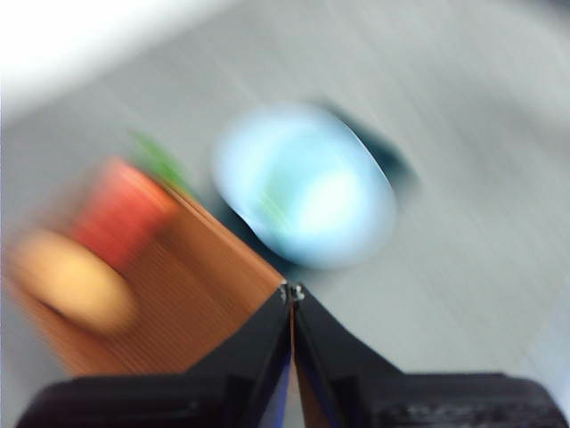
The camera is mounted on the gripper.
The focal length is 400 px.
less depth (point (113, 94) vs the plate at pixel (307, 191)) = the plate at pixel (307, 191)
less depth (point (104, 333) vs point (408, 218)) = point (104, 333)
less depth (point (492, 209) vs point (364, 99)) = point (492, 209)
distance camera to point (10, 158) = 22.8in
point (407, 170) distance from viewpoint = 22.6in
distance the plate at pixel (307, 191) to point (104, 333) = 11.5in
